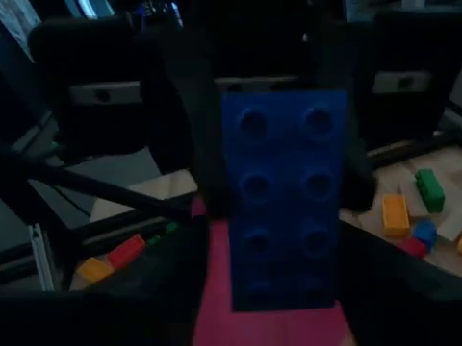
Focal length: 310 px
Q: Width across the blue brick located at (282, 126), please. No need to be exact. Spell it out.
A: three centimetres
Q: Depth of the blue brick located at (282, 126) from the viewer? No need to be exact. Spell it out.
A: eight centimetres
